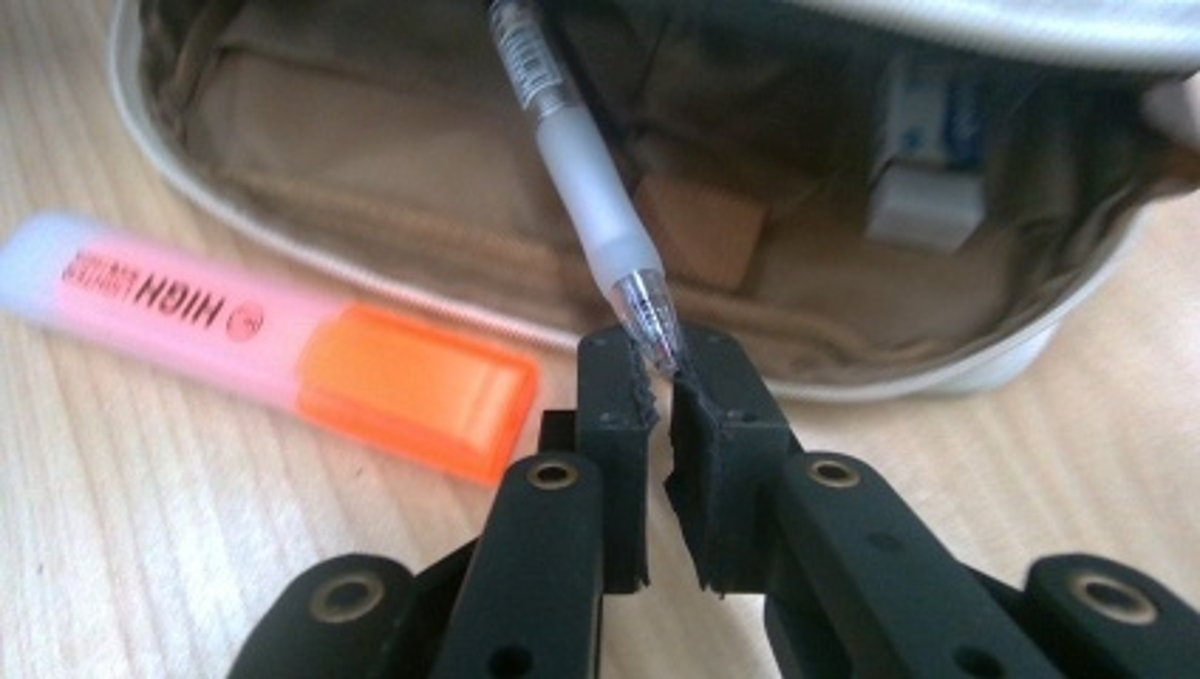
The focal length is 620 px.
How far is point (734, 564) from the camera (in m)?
0.08
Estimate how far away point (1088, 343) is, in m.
0.12
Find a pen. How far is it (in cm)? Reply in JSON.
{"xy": [581, 182], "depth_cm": 9.8}
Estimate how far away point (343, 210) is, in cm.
13.6
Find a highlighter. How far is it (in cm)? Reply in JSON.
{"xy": [267, 352], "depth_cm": 11.6}
